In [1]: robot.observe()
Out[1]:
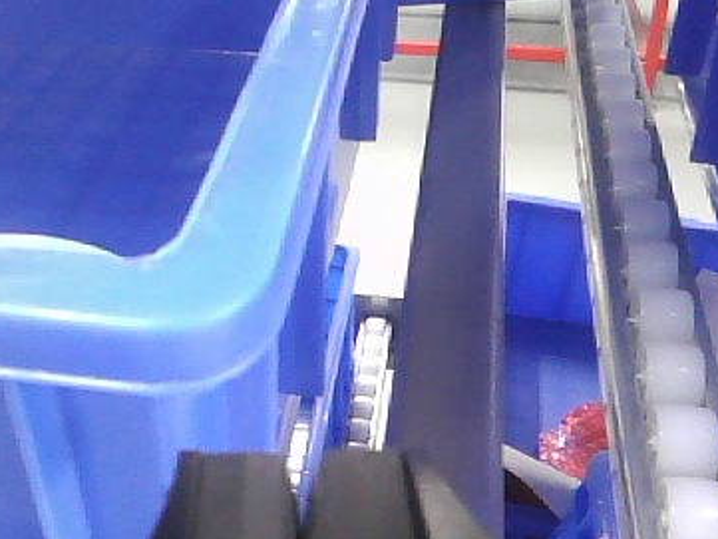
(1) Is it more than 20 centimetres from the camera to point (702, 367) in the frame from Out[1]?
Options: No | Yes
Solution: Yes
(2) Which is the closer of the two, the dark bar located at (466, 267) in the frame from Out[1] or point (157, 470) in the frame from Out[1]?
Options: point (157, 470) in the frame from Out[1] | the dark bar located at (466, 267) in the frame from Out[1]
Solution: point (157, 470) in the frame from Out[1]
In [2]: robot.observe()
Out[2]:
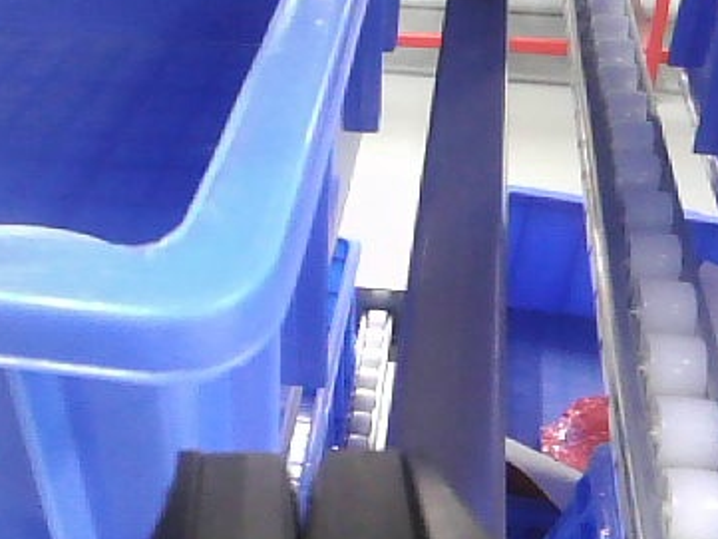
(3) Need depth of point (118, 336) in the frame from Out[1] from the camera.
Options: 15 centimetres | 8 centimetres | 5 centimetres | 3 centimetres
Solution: 15 centimetres
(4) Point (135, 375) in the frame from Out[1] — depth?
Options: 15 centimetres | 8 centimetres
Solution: 15 centimetres
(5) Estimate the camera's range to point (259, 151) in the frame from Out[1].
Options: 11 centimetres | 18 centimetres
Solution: 18 centimetres
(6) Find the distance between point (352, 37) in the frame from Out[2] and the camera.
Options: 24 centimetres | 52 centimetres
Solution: 24 centimetres
